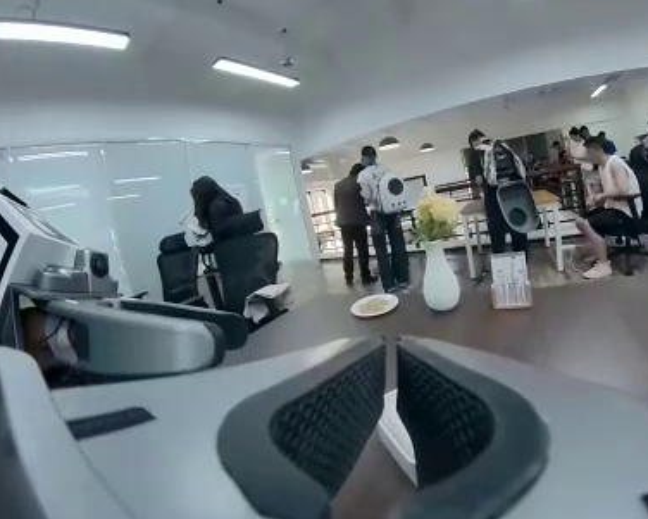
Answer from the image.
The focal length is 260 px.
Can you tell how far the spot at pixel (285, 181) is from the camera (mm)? 4838 mm
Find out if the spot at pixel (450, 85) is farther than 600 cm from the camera no
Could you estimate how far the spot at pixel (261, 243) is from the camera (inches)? 71.2 in
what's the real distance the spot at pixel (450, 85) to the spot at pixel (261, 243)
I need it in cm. 326.3 cm
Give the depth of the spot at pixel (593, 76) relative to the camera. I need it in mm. 1601 mm
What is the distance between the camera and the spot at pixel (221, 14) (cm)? 235.8 cm
